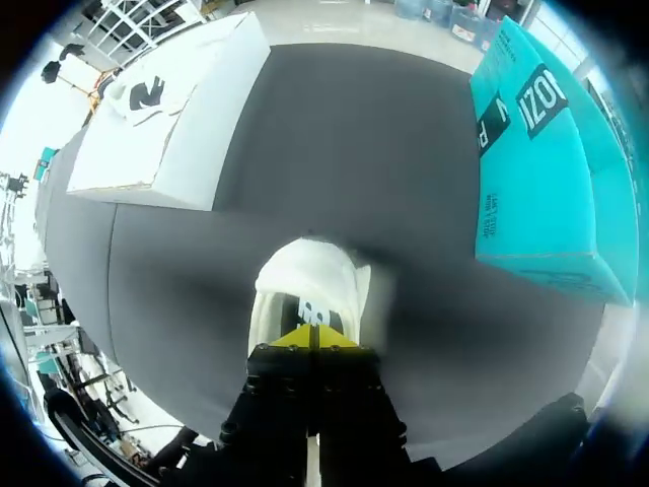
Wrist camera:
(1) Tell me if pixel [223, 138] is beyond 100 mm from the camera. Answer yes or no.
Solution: Yes
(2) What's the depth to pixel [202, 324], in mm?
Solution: About 228 mm
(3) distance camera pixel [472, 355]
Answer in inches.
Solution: About 7.3 in
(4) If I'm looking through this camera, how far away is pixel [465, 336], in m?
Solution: About 0.188 m
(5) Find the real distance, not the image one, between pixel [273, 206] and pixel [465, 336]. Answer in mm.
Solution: About 266 mm
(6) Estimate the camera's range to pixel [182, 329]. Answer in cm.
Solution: About 23.3 cm
